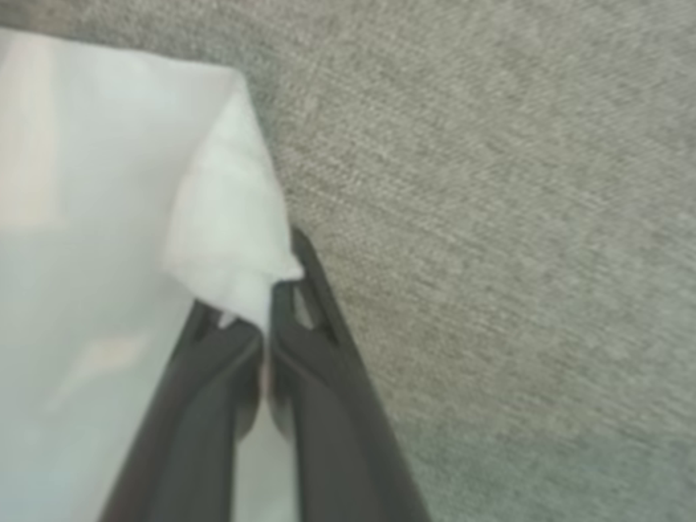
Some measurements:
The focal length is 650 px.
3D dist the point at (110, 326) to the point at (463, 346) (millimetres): 58
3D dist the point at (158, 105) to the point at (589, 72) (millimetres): 71
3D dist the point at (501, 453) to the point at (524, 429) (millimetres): 6
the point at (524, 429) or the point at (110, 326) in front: point at (110, 326)
